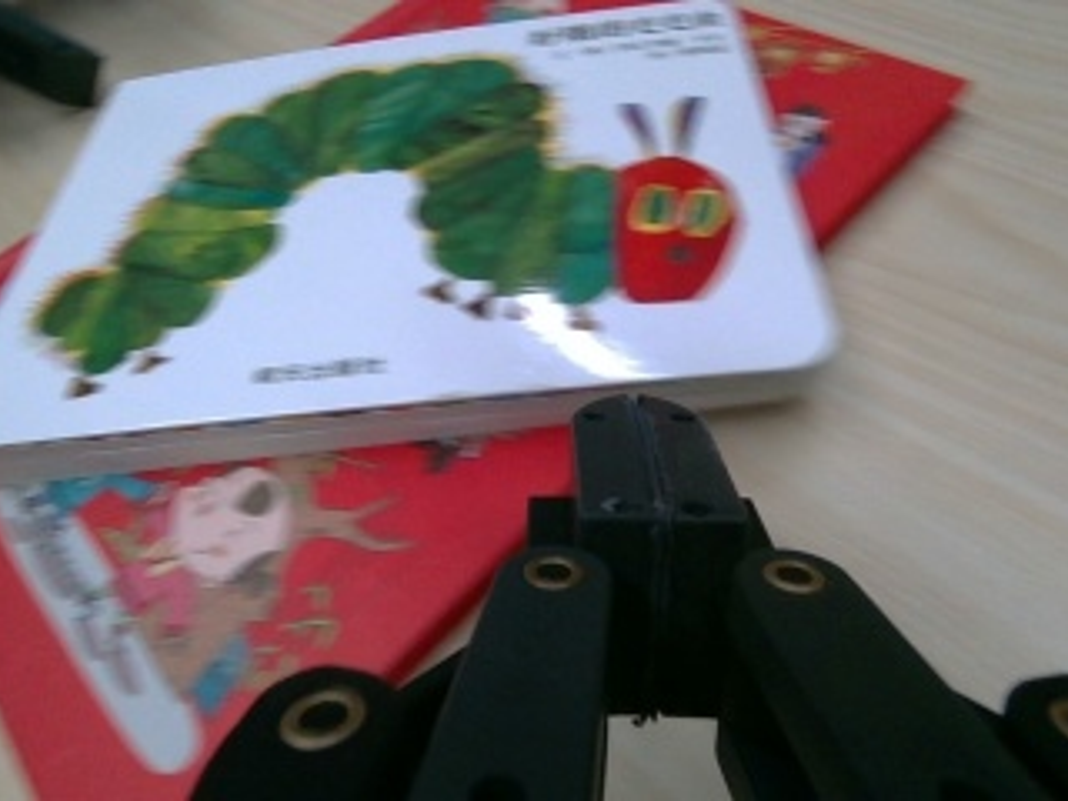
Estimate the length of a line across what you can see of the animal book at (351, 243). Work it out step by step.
True span ≈ 17.8 cm
Opposite edges: (12, 283), (788, 192)
Apparent span = √((788 − 12)² + (283 − 192)²) = 781 px
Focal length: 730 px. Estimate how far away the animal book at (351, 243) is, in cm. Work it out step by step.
Distance = focal length × true span / apparent span = 730 × 17.8 / 781 = 16.6 cm
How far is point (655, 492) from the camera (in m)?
0.076
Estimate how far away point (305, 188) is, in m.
0.173
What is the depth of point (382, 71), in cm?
19.7
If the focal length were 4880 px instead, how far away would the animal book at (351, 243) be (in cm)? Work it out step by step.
Distance = focal length × true span / apparent span = 4880 × 17.8 / 781 = 111.2 cm
